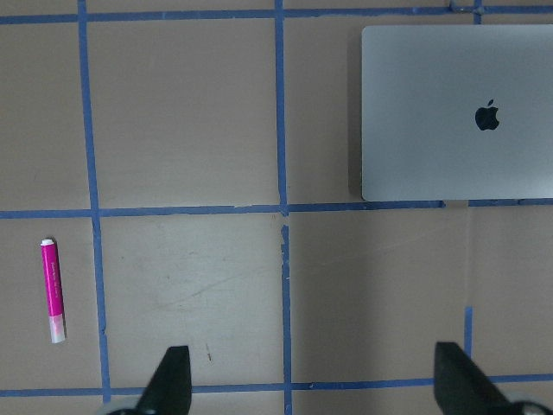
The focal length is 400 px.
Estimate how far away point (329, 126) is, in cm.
48.9
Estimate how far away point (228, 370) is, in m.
0.517
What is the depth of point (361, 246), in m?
0.511
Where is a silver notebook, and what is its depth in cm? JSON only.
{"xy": [458, 112], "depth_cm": 49.3}
